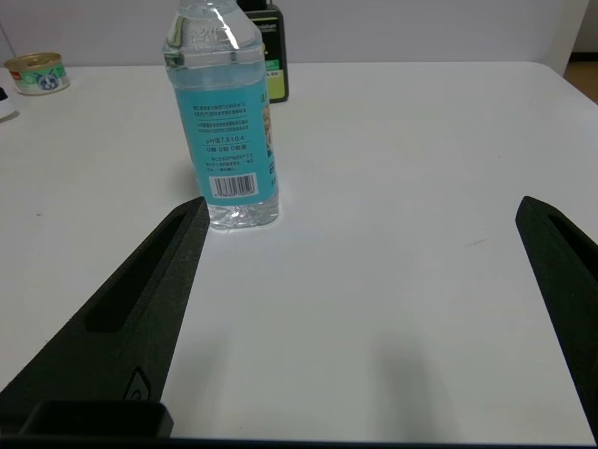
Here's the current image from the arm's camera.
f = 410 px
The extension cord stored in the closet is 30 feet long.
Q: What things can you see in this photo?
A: There is a clear plastic bottle with a blue label, a short tin can, a dark container partly hidden behind the bottle, a bit of a white object at the left edge, and two black gripper fingers.
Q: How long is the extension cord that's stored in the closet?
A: The extension cord is 30 feet long.
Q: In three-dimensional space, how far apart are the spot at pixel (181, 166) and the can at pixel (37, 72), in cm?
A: Around 30.3 cm.
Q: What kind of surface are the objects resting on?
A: They are resting on a smooth white tabletop.
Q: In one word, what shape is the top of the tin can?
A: Round
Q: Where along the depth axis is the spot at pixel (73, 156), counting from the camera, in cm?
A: Around 43.2 cm.
